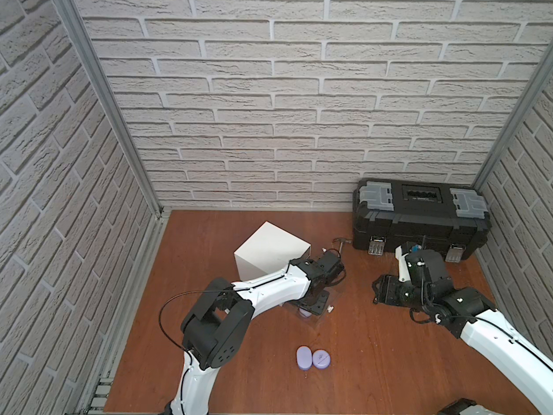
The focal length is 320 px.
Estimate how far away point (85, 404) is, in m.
0.843
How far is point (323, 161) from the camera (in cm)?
110.1
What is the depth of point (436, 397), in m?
0.818
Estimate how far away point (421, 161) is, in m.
1.107
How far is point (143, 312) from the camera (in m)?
0.961
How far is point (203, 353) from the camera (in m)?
0.520
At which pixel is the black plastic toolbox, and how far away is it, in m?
(392, 215), 0.981 m
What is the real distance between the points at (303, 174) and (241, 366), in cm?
66.4
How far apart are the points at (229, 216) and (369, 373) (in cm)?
72.1
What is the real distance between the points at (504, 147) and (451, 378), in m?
0.730
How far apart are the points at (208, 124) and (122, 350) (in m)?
0.710
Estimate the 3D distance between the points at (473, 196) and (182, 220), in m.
1.016
